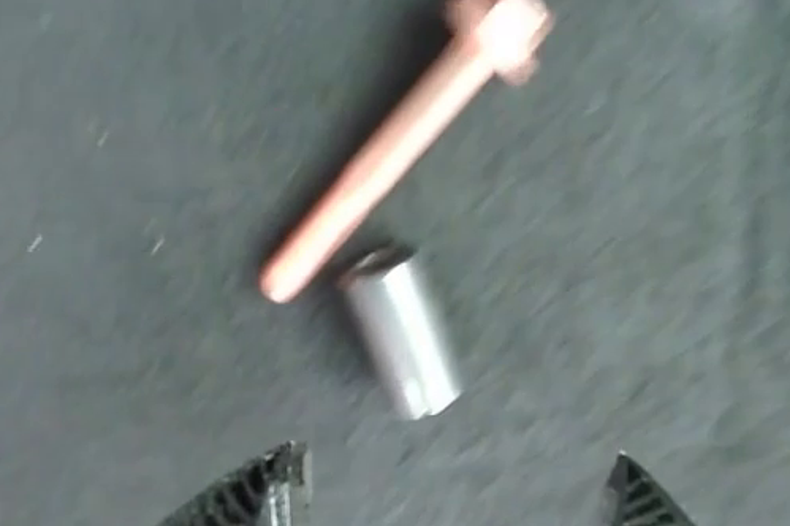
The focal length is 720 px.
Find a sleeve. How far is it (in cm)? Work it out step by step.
Pixel: (399, 331)
Opposite edges: (370, 251), (432, 414)
Size in pixels = sqrt((432 - 370)**2 + (414 - 251)**2) = 174 px
Actual size ~ 4.2 cm
Distance = focal length * actual size / size in pixels = 720 * 4.2 / 174 = 17.4 cm
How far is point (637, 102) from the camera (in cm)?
16.1
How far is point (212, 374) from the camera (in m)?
0.18
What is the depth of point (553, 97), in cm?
15.9
